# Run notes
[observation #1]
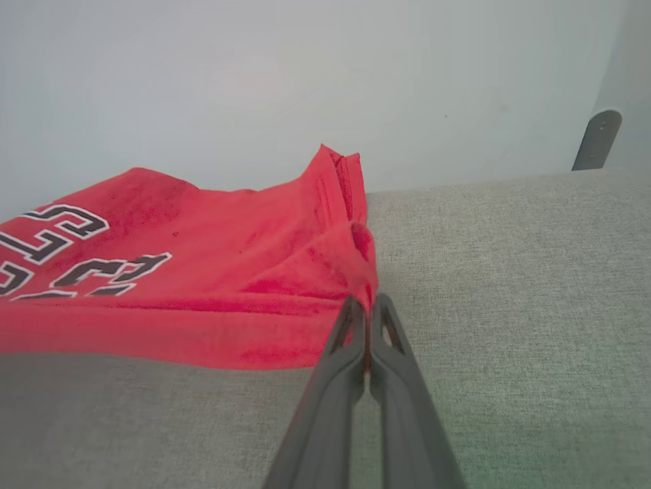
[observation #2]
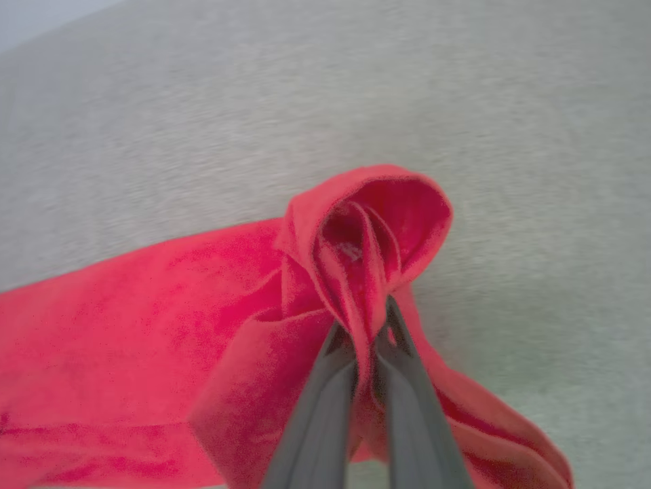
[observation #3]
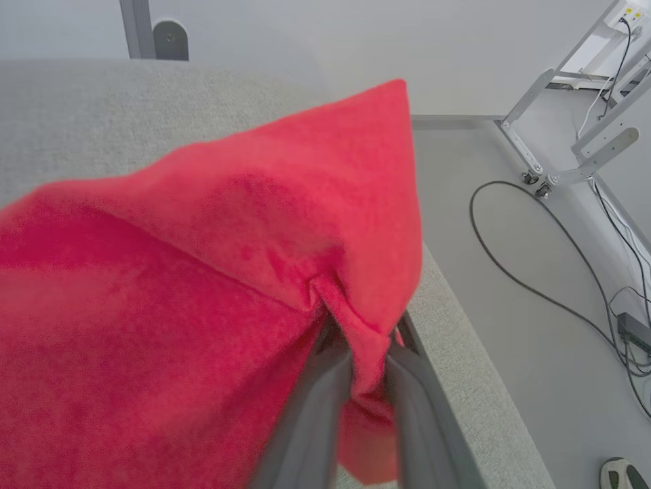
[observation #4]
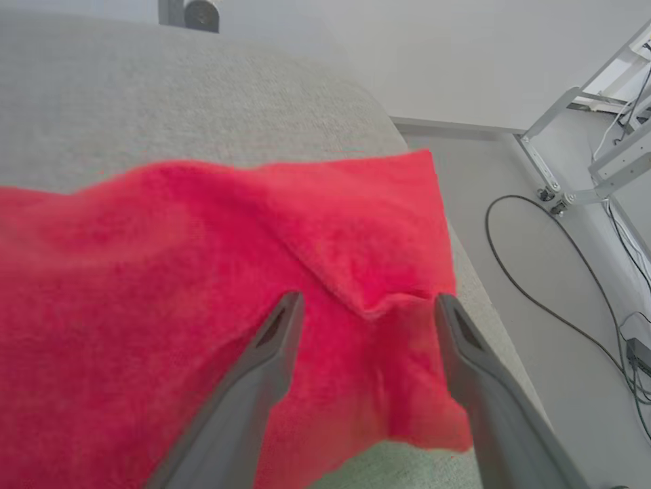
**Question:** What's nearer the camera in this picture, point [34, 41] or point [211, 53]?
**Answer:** Going with point [34, 41].

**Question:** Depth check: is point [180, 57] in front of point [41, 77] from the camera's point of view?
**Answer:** no

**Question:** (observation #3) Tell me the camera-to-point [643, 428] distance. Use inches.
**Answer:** Depth: 18.2 inches.

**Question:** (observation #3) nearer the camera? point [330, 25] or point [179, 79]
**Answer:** Point [179, 79], by the look of it.

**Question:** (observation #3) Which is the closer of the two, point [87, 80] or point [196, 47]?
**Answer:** Point [87, 80], I think.

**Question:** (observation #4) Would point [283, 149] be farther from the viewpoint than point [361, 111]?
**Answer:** no

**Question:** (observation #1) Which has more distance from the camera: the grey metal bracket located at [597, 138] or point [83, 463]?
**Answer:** The grey metal bracket located at [597, 138] is further.

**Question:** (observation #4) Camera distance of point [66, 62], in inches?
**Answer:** Somewhere near 8.3 inches.

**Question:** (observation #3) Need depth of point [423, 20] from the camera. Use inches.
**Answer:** Depth: 21.5 inches.

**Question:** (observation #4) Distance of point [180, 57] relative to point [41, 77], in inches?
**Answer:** I'd say 3.4 inches.

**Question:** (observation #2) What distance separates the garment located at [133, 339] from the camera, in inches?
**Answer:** The depth is 6.7 inches.

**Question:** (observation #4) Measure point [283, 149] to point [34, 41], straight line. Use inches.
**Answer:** 6.4 inches or so.

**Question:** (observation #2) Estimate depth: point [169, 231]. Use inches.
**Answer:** 8.0 inches from the camera.

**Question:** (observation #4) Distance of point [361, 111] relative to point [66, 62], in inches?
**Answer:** Just about 7.9 inches.

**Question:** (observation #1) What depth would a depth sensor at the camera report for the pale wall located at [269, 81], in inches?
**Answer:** Maybe 15.1 inches.

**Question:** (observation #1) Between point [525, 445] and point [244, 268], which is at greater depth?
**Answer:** Point [244, 268] sits farther back.

